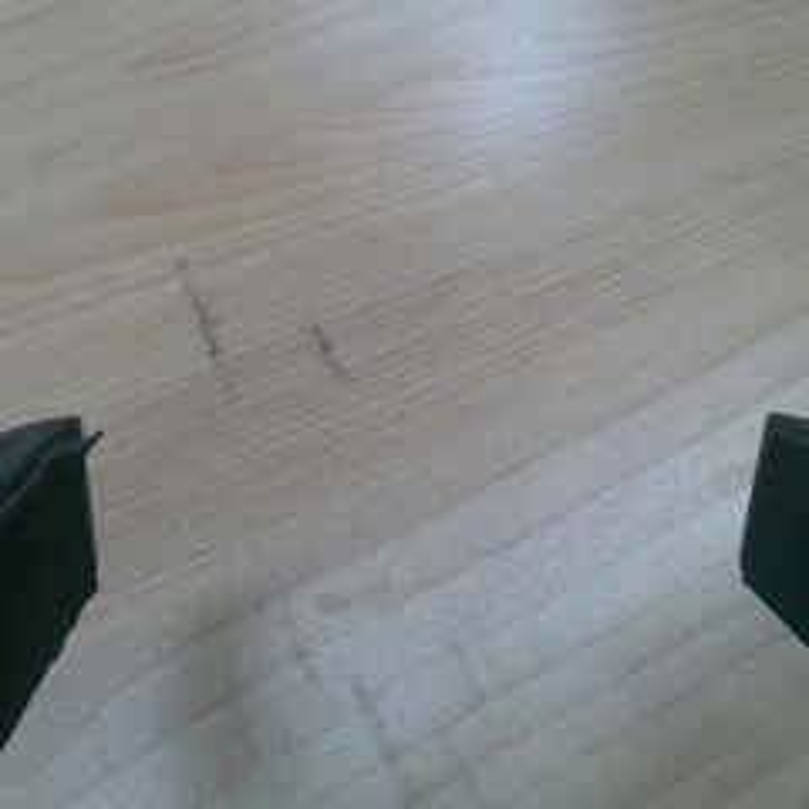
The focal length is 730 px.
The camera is 4.8 in above the tabletop.
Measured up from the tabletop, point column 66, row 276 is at 0.0 in.
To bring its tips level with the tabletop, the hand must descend 0.8 in.
